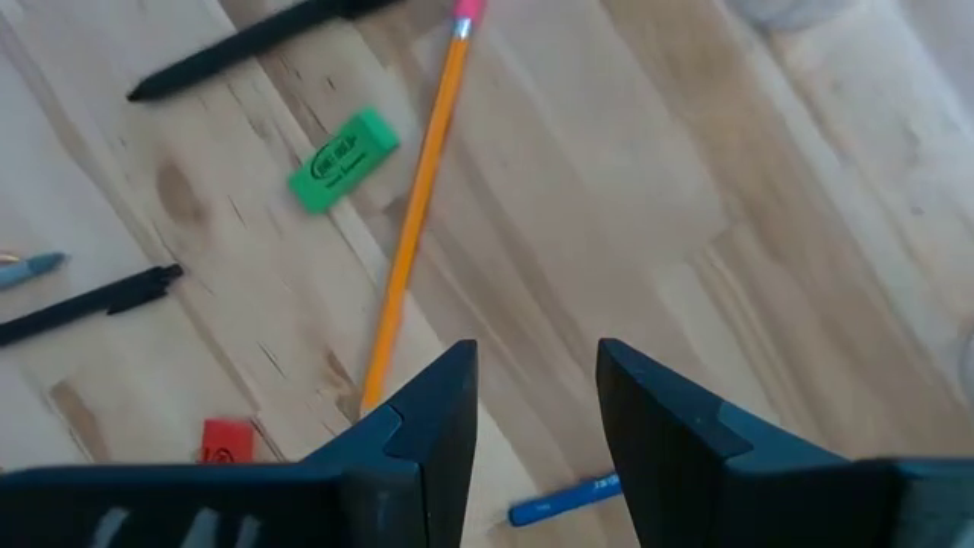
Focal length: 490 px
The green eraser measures 2 centimeters across.
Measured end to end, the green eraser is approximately 5 centimeters.
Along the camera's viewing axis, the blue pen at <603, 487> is 21 centimeters out.
